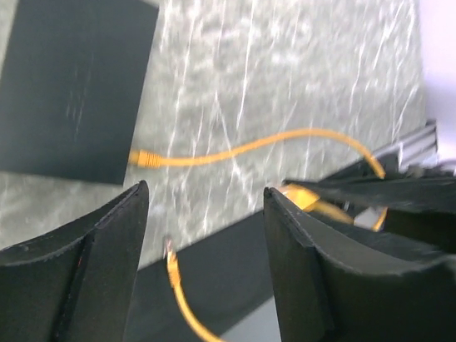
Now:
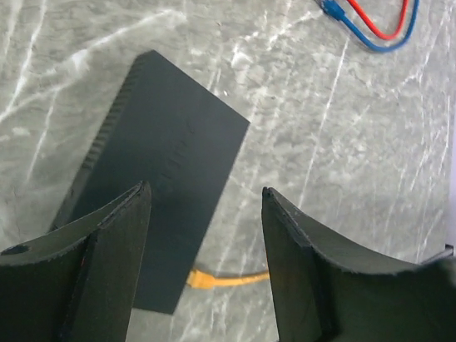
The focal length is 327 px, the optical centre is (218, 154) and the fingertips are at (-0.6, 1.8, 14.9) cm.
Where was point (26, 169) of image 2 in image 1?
out of view
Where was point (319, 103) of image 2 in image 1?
out of view
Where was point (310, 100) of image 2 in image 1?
out of view
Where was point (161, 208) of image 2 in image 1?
[85, 91]
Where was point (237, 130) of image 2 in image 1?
[149, 20]
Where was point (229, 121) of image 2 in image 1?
[138, 12]
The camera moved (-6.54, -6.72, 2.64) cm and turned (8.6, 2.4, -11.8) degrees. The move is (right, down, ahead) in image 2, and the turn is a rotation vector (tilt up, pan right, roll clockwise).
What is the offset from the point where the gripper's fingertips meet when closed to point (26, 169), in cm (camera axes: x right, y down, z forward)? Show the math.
Match in image 1: out of view, so can't triangulate
Depth ≈ 19.2 cm
Right of the camera = (x − centre x) × depth / focal length = (26 − 218) × 19.2 / 327 = -11.3 cm
Down from the camera = (y − centre y) × depth / focal length = (169 − 154) × 19.2 / 327 = 0.9 cm
Offset = (right, down, depth) − fingertips = (-11.3, 0.9, 19.2) − (-0.6, 1.8, 14.9) = (-10.7, -0.9, 4.3) cm
Is that point where the fingertips would close? no
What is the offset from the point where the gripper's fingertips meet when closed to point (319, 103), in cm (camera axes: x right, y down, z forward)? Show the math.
Match in image 1: out of view, so can't triangulate
Depth ≈ 36.3 cm
Right of the camera = (x − centre x) × depth / focal length = (319 − 218) × 36.3 / 327 = 11.2 cm
Down from the camera = (y − centre y) × depth / focal length = (103 − 154) × 36.3 / 327 = -5.7 cm
Offset = (right, down, depth) − fingertips = (11.2, -5.7, 36.3) − (-0.6, 1.8, 14.9) = (11.8, -7.5, 21.4) cm
Is that point where the fingertips would close? no
